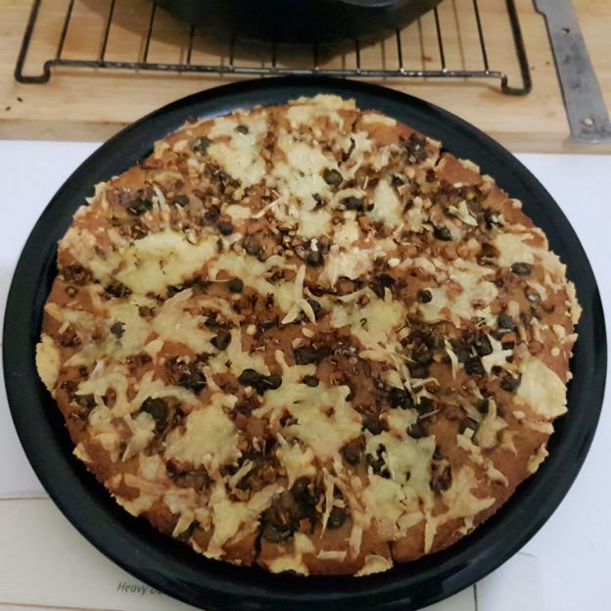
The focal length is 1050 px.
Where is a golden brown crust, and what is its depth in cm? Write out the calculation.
Pixel: (307, 339)
Endpoints: (45, 307), (566, 370)
Apparent size = √((566 - 45)² + (370 - 307)²) = 525 px
Physical size ≈ 28.5 cm
Distance from the camera = focal length × physical size / apparent size = 1050 × 28.5 / 525 = 57.0 cm
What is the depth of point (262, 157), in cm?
63.1
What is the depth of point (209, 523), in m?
0.52
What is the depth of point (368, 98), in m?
0.66
